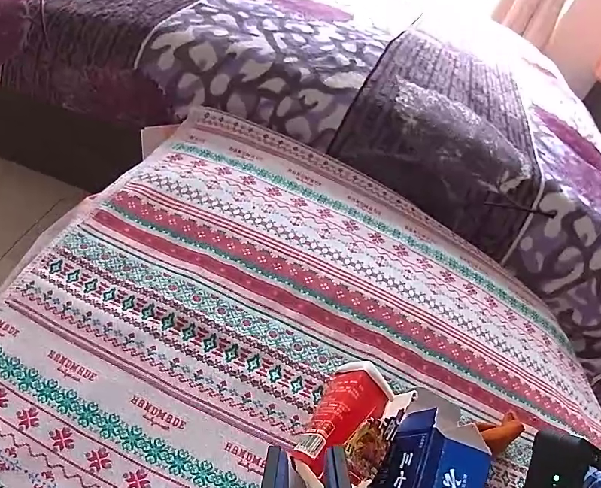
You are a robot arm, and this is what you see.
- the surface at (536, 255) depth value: 54.9 cm
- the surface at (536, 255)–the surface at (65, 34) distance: 72.7 cm
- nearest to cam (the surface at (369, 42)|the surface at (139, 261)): The surface at (139, 261)
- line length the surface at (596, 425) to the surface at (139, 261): 49.9 cm
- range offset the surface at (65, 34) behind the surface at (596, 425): 16.8 cm
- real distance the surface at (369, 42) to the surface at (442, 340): 47.0 cm
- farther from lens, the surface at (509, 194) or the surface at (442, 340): The surface at (509, 194)
